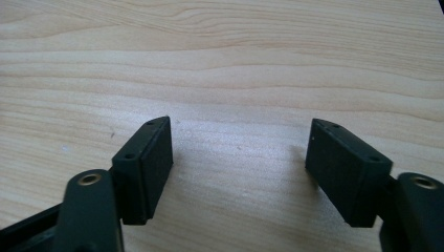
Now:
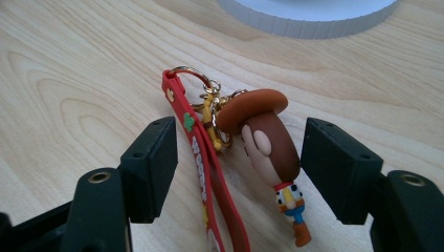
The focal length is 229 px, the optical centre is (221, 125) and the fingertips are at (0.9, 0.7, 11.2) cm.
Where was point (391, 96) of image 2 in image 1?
[94, 21]
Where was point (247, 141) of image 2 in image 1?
out of view
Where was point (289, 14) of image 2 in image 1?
out of view
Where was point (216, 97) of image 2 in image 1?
out of view
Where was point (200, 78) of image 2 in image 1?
out of view
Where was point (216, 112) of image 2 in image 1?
out of view
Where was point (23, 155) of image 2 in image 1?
out of view
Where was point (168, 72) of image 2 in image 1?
out of view
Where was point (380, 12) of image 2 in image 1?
out of view
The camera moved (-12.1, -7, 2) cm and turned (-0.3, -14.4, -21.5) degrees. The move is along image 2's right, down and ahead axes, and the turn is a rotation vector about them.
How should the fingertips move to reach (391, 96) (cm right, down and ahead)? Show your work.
Same point in image 1: (94, 21)
Lens distortion: small
With the camera's turn undone = (94, 21) rotated by (0.3, 14.4, 21.5) degrees = (202, 1)
Shift in x = 202 − 391 = -189 px
Pixels from centre = 202 − 221 = -19 px
Depth = (focal length × move right − pixels from centre × move ahead) / shift = (229 × (-12.1) − (-19) × 2) / (-189) = (-2770.9 − (-38)) / (-189) = -2732.9 / (-189) = 14.5 cm
Right of the camera = (x − centre x) × depth / focal length = (391 − 221) × 14.5 / 229 = 10.8 cm
Down from the camera = (y − centre y) × depth / focal length = (96 − 125) × 14.5 / 229 = -1.8 cm
Offset = (right, down, depth) − fingertips = (10.8, -1.8, 14.5) − (0.9, 0.7, 11.2) = (9.9, -2.5, 3.3) cm
Would the fingertips close on that exact spot? no
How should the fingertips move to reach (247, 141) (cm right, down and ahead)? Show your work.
Same point in image 1: out of view, so can't triangulate
Estimated depth ≈ 10.7 cm
Right of the camera = (x − centre x) × depth / focal length = (247 − 221) × 10.7 / 229 = 1.2 cm
Down from the camera = (y − centre y) × depth / focal length = (141 − 125) × 10.7 / 229 = 0.7 cm
Offset = (right, down, depth) − fingertips = (1.2, 0.7, 10.7) − (0.9, 0.7, 11.2) = (0.3, 0.0, -0.5) cm
Would the fingertips close on that exact spot? yes
